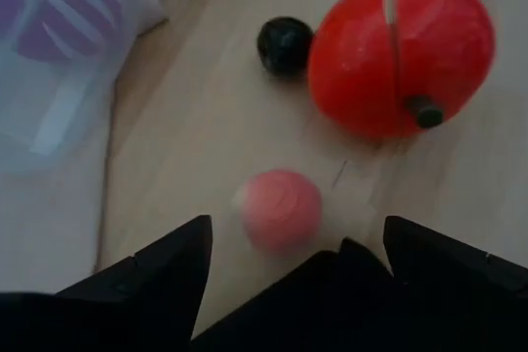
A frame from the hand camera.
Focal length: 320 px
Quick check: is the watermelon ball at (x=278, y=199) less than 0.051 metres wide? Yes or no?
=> Yes.
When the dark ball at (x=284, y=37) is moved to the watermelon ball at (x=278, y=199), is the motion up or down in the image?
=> Down.
